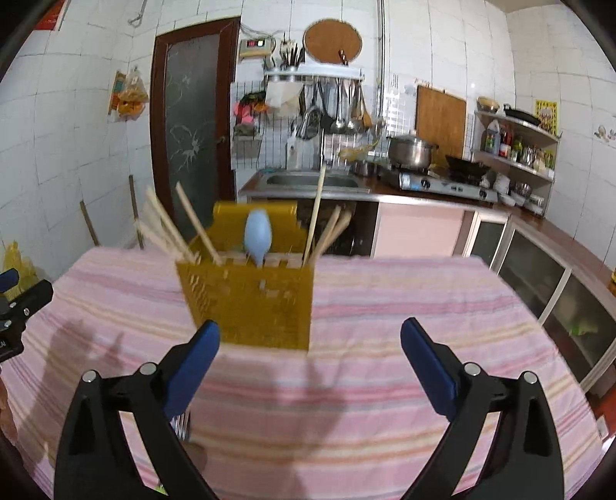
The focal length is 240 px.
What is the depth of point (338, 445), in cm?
17.4
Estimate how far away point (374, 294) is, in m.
0.382
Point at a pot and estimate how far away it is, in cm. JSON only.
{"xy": [412, 150], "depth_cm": 104.2}
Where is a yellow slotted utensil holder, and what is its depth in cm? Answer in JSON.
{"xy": [250, 304], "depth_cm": 25.1}
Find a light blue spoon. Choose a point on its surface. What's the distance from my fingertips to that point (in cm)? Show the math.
Where the fingertips would meet: pixel (310, 317), depth ≈ 12.9 cm
Light blue spoon: pixel (257, 236), depth ≈ 27.3 cm
Ahead = object depth - fingertip depth = 27.3 - 12.9 = 14.4 cm
Right of the fingertips ≈ -6.1 cm
Down from the fingertips ≈ -5.5 cm
Distance = √(ahead² + right² + down²) = √(14.4² + (-6.1)² + (-5.5)²) = 16.6 cm
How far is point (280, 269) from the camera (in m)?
0.230
